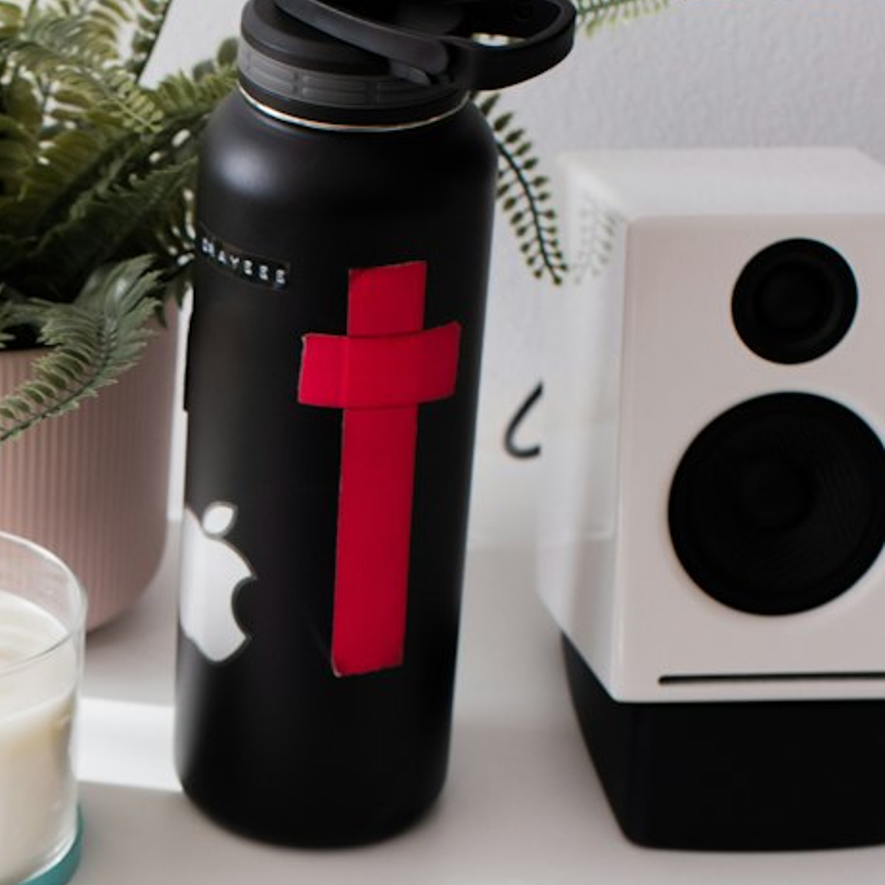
> camera to the bottle lid distance pls
(in feet) Format: JSON
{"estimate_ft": 3.9}
> Estimate the distance that separates the pink ribbed planter @ (18, 487) and the bottle lid @ (385, 27). (in feet) Format: JSON
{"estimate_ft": 0.8}
